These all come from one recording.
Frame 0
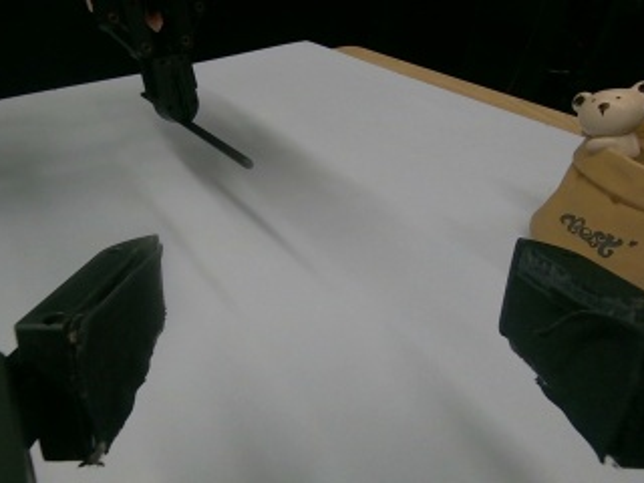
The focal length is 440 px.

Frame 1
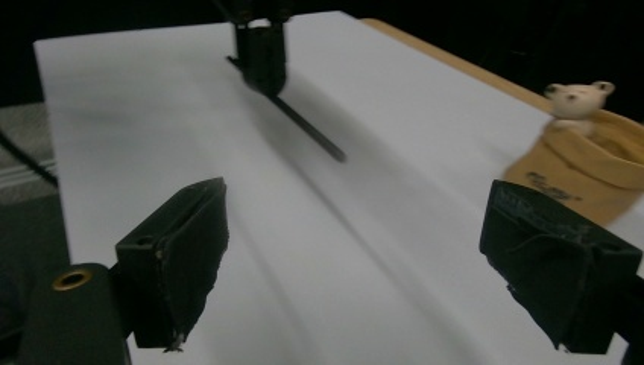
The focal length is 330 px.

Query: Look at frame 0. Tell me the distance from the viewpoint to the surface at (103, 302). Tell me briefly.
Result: Close to 66 millimeters.
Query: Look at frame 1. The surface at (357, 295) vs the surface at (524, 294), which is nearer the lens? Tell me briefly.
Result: Going with the surface at (524, 294).
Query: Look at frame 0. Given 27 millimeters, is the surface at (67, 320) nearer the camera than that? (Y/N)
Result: N
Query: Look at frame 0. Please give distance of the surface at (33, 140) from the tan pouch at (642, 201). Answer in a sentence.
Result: They're about 472 millimeters apart.
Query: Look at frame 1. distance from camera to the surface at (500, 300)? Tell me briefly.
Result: Looks like 212 millimeters.
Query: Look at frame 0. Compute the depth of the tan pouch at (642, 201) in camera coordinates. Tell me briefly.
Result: 223 millimeters or so.
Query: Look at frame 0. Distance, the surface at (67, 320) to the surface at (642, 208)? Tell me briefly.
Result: approx 254 millimeters
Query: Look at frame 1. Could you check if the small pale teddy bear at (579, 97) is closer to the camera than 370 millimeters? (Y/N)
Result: Y
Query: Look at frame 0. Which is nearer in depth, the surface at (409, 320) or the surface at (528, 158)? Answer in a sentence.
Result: I'd say the surface at (409, 320).
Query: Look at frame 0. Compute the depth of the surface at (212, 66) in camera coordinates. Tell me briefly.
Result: Approximately 575 millimeters.
